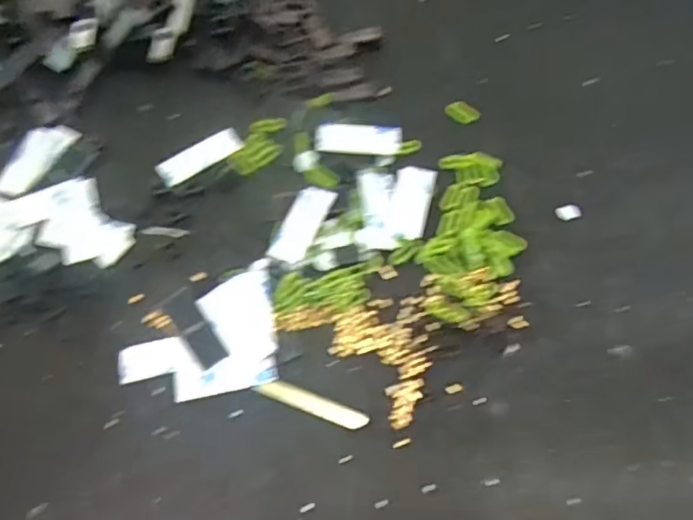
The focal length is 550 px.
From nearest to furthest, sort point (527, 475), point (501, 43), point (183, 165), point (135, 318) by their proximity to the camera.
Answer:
point (527, 475) < point (135, 318) < point (183, 165) < point (501, 43)

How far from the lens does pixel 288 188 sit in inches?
13.93

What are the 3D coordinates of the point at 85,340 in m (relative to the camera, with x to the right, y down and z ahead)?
(-0.150, 0.046, 0.315)

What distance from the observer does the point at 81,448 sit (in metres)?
0.293

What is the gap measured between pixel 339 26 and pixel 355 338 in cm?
23.4

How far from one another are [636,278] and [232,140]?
269 mm

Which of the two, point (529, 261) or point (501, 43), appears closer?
point (529, 261)

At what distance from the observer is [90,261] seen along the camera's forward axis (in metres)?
0.329

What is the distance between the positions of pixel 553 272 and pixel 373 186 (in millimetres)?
121

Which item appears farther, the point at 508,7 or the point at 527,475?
the point at 508,7

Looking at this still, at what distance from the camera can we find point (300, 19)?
403 mm

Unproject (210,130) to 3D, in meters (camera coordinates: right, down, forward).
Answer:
(-0.092, -0.088, 0.373)

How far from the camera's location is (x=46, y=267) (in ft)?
1.059

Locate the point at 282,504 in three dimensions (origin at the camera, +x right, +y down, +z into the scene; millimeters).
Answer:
(-33, 125, 281)

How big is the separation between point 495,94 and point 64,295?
0.309m

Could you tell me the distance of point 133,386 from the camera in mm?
303

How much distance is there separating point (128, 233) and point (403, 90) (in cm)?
20.9

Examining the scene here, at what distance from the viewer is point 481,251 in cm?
33.1

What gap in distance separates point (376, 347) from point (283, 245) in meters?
0.083

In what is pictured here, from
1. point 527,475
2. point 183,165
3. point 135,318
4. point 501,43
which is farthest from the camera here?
point 501,43

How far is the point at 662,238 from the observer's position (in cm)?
33.5

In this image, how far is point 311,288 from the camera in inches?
12.67

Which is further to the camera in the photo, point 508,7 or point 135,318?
point 508,7
